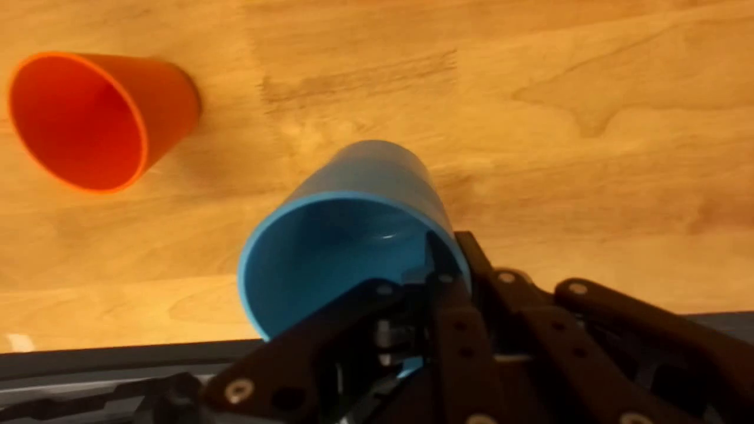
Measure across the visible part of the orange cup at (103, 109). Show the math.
True size ≈ 8.0 cm
Edges: (99, 192), (107, 54)
Size in the image = √((107 − 99)² + (192 − 54)²) = 138 px
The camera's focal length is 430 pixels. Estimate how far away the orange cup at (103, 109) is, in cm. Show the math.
Distance = focal length × true size ÷ size in the image = 430 × 8.0 ÷ 138 = 24.9 cm
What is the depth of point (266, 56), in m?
0.292
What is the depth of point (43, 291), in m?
0.409
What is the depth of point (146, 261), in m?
0.379
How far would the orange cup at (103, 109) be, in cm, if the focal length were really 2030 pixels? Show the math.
Distance = focal length × true size ÷ size in the image = 2030 × 8.0 ÷ 138 = 117.7 cm
